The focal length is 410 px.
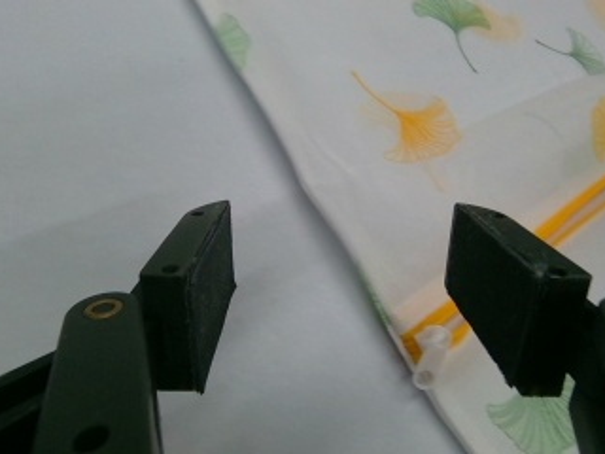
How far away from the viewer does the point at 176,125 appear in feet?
0.533

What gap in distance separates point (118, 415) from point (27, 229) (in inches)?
4.28

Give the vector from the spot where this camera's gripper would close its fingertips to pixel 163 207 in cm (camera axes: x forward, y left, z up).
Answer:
(3.7, 6.0, 0.9)

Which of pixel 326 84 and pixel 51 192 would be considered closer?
pixel 51 192

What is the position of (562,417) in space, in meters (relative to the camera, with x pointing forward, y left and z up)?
(0.167, -0.106, -0.078)

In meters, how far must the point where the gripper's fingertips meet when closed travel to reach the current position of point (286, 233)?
0.051

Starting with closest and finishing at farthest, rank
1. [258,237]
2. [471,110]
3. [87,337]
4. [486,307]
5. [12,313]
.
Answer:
[87,337], [486,307], [12,313], [258,237], [471,110]

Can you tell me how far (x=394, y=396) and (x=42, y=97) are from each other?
6.69 inches

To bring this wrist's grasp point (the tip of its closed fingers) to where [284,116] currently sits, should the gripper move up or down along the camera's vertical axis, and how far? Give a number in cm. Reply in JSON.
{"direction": "up", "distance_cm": 5.0}

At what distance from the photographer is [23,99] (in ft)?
0.485

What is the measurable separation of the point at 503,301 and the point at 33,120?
161 mm

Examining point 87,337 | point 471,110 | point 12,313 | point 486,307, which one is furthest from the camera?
point 471,110

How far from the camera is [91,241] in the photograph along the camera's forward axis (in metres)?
0.137

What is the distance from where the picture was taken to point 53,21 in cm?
16.3

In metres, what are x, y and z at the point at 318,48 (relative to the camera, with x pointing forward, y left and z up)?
(0.201, -0.008, 0.088)

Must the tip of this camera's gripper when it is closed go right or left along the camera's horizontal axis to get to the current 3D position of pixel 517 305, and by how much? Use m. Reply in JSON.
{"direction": "right", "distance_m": 0.032}

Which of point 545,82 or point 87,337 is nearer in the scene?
point 87,337

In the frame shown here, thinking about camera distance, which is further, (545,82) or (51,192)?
(545,82)

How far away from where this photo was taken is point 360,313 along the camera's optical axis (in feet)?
0.518

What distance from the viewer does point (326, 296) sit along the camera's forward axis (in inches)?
6.14

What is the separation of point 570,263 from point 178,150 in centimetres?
13.3

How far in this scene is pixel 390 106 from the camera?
0.663ft

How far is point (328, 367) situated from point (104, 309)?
0.310ft

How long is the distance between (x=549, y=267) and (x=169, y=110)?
0.471ft

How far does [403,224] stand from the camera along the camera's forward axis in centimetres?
17.9

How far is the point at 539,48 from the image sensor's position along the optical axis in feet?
0.874

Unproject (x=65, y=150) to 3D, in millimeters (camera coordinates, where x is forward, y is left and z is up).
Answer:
(146, 85, 27)
